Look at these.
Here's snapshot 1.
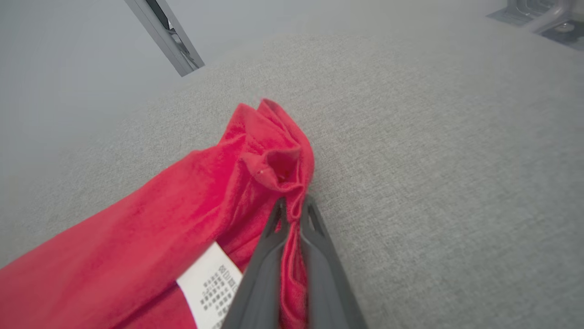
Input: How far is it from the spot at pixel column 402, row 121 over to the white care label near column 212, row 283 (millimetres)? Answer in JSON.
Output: {"estimate_mm": 139}
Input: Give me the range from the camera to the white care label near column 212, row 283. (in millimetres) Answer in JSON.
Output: {"estimate_mm": 96}
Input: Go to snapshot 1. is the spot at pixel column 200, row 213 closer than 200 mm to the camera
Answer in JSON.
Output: {"estimate": true}
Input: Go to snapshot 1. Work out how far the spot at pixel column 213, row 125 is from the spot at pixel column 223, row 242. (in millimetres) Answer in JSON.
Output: {"estimate_mm": 119}
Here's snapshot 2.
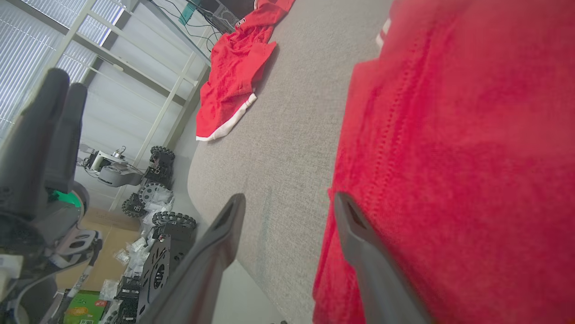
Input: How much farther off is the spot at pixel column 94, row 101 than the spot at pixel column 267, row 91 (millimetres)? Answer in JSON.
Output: {"estimate_mm": 1082}
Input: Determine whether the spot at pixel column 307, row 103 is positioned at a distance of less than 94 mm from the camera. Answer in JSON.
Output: {"estimate": false}
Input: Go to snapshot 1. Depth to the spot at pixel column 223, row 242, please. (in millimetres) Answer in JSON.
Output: {"estimate_mm": 113}
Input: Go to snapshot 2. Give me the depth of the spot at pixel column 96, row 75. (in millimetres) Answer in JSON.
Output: {"estimate_mm": 1332}
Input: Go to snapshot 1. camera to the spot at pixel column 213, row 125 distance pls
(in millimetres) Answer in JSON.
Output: {"estimate_mm": 195}
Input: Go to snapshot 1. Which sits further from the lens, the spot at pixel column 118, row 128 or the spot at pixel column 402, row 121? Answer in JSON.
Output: {"estimate": "spot at pixel column 118, row 128"}
